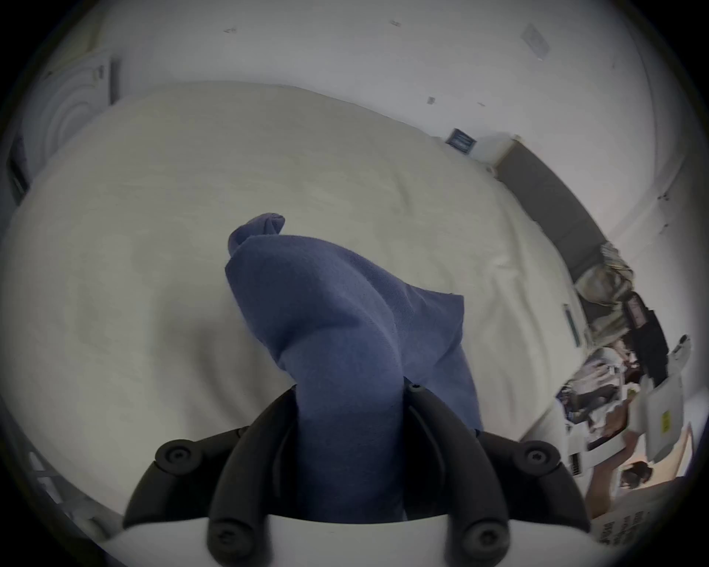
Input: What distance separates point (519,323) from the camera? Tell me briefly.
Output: Somewhere near 12.8 inches.
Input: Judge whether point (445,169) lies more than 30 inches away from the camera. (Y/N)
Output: N
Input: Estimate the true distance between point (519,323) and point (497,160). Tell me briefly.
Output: It comes to 48.3 inches.
